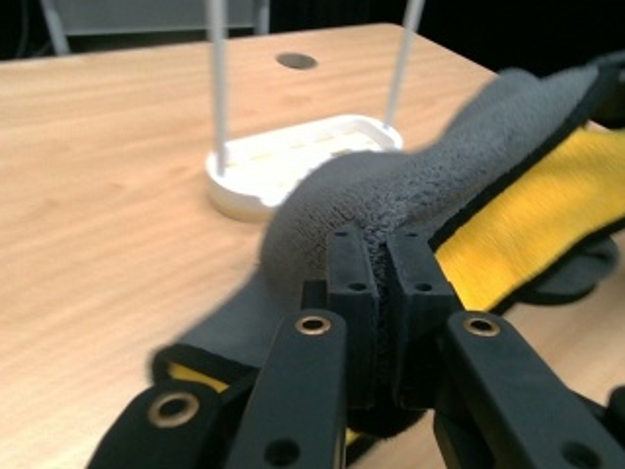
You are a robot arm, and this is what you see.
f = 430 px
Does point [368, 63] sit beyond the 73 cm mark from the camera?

No

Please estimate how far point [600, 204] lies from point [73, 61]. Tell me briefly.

The actual distance between point [600, 204] and point [73, 61] is close to 48.7 cm.

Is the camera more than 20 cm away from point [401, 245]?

No

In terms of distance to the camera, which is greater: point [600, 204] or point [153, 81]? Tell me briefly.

Of point [600, 204] and point [153, 81], the more distant from the viewpoint is point [153, 81].

